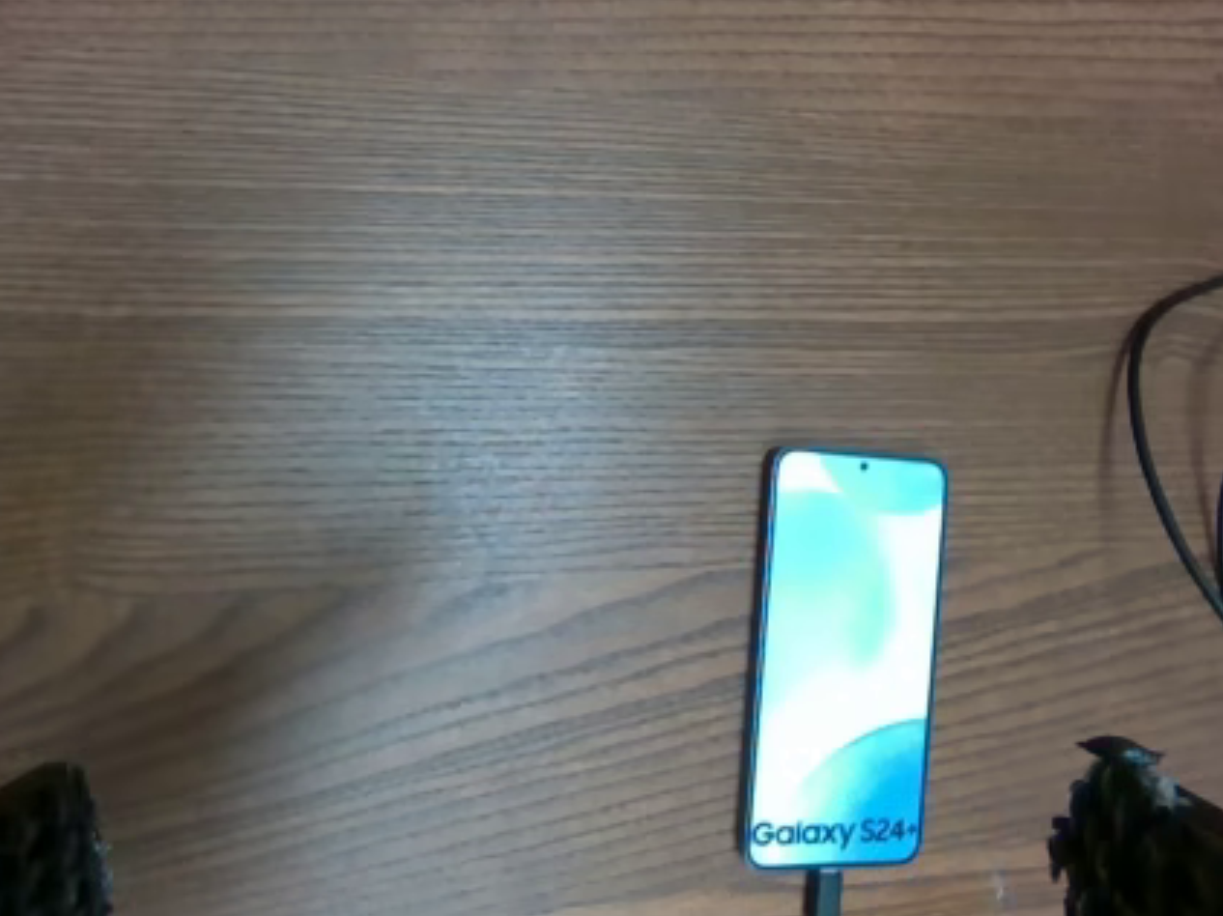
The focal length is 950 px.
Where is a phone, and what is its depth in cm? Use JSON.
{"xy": [853, 540], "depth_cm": 35.5}
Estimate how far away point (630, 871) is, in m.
0.343
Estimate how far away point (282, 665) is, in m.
0.309
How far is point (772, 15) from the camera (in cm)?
35.3
